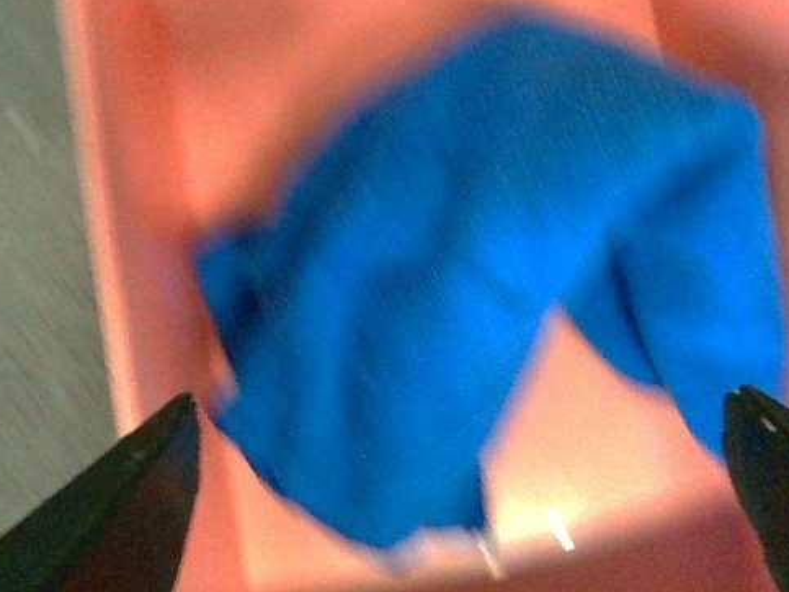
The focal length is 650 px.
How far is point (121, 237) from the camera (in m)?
0.20
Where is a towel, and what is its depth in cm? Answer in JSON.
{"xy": [490, 321], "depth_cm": 21.1}
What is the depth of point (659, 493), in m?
0.28
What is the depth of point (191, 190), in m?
0.27
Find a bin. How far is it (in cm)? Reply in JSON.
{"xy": [116, 237], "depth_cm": 19.2}
